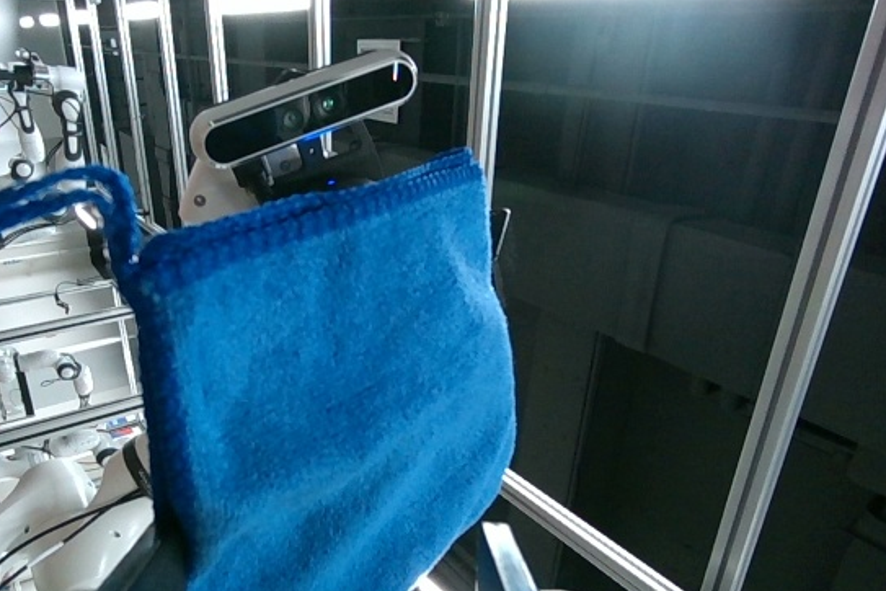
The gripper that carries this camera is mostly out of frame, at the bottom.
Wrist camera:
Seen from the camera, the towel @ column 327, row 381 lies at a depth of 16 centimetres.
Lining up the fingers on the towel means moving them 0 centimetres to the left and 5 centimetres up.
